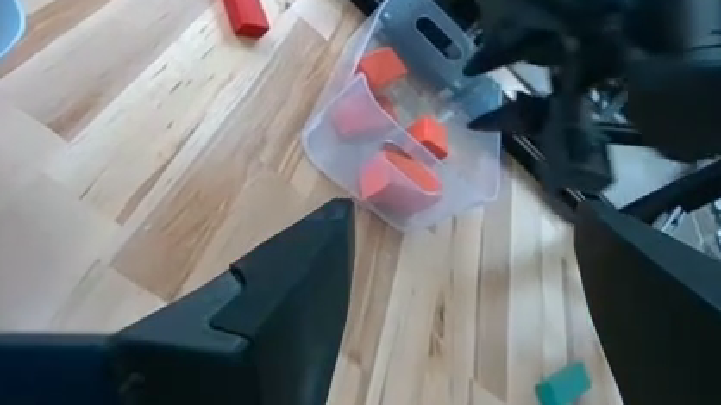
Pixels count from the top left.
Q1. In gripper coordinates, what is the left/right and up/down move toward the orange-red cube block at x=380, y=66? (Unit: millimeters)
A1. The gripper should go 50 mm left and 58 mm down.

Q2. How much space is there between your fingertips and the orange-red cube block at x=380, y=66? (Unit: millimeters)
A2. Looks like 391 mm.

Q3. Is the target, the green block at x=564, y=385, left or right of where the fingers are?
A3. For the green block at x=564, y=385, it's right.

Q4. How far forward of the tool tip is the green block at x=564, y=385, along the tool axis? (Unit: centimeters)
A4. Looks like 28.2 cm.

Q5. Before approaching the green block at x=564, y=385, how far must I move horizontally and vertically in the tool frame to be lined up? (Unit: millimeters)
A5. To center the green block at x=564, y=385 on the tool axis, the gripper moves 111 mm right and 317 mm down.

